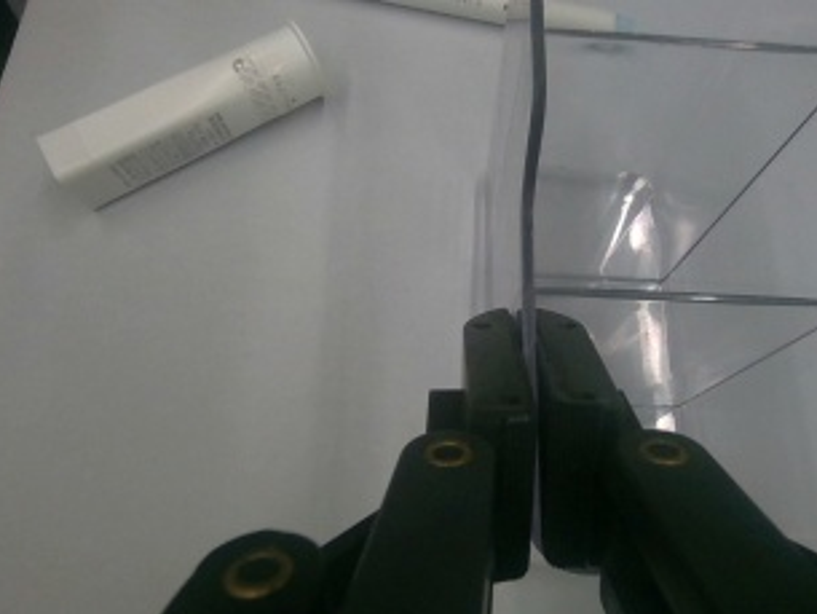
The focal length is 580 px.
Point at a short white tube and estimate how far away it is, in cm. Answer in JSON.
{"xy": [137, 140], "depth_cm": 18.1}
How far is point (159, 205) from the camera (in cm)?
19.4
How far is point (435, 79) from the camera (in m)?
0.217
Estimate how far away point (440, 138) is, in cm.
20.9
